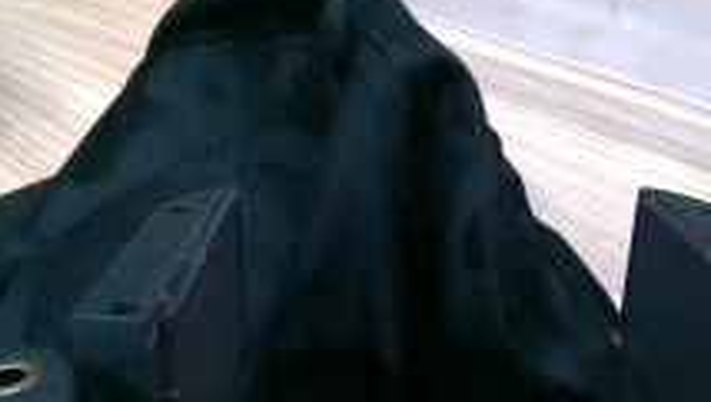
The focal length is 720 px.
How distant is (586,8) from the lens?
9.98 inches

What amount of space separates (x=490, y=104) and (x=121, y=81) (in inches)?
6.15

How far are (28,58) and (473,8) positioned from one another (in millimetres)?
201

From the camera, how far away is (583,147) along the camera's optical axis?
25.0cm

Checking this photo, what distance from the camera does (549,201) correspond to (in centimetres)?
23.6

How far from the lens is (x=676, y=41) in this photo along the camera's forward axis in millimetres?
241

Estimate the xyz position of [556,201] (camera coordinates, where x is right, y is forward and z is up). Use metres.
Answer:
(0.066, 0.236, 0.000)

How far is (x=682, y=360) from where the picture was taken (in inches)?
3.38

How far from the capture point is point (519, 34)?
281mm

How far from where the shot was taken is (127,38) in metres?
0.33

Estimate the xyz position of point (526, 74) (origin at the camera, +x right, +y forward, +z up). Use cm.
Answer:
(6.6, 27.8, 4.9)

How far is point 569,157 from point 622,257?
0.04 m

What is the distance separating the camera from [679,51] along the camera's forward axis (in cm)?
24.2

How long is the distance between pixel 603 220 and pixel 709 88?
0.07 metres

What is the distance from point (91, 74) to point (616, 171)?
221 mm

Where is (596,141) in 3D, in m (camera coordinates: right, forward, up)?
(0.085, 0.251, 0.021)

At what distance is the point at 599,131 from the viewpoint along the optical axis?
25.4 cm
